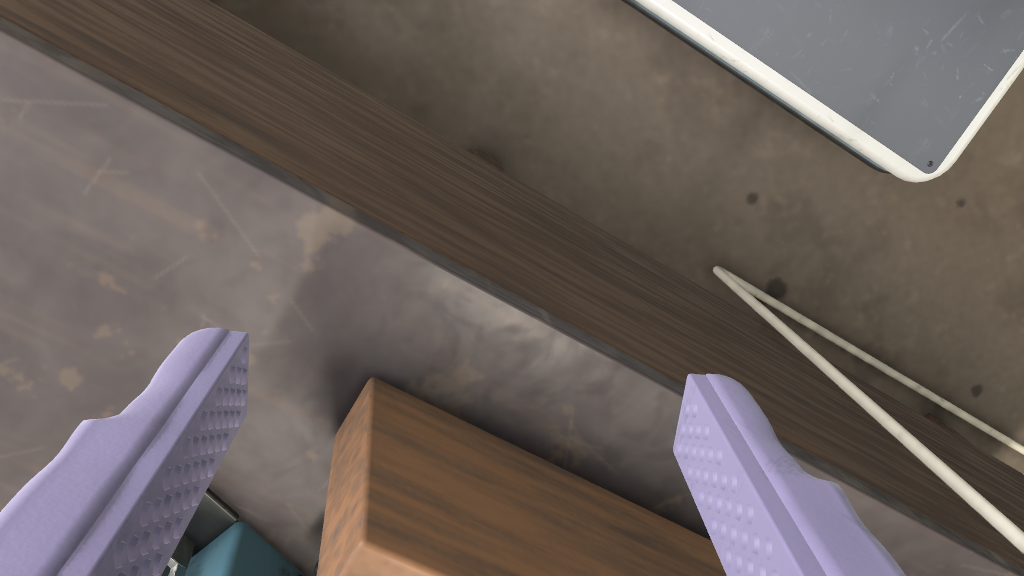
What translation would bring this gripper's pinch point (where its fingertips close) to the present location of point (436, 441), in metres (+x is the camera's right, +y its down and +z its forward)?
(-0.032, 0.062, 0.303)

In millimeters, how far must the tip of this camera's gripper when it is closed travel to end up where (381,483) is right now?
248

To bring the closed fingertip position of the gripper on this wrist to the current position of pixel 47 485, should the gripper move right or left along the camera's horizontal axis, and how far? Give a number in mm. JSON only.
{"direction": "left", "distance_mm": 48}

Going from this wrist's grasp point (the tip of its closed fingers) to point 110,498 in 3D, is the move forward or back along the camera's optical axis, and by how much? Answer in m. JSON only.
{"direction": "back", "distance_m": 0.060}

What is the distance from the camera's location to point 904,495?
634mm

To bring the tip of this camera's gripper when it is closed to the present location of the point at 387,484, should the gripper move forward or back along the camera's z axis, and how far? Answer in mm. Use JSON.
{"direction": "forward", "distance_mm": 235}

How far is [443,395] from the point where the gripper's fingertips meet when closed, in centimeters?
34.8

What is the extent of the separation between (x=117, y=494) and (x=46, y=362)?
1.375 feet

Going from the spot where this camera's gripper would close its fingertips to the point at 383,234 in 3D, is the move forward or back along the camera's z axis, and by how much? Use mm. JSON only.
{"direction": "forward", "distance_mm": 310}

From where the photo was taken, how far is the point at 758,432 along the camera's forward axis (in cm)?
14.5

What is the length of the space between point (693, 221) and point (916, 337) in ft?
1.353

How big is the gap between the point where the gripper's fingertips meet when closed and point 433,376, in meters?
0.343

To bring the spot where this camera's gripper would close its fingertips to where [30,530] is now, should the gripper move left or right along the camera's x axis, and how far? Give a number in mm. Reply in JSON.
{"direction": "left", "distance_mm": 45}

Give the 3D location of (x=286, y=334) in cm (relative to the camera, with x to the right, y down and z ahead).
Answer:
(-12.4, 2.6, 48.7)

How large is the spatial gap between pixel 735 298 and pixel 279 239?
93.5 centimetres

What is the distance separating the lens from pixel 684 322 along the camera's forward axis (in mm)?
777

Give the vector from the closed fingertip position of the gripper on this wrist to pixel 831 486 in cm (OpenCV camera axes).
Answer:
(5.5, 0.9, -3.7)

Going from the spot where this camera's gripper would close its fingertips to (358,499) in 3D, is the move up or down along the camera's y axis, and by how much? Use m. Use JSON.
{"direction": "down", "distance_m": 0.073}

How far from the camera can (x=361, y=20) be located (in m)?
1.101

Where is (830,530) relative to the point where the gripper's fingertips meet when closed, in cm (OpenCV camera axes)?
(5.1, 1.3, -4.9)
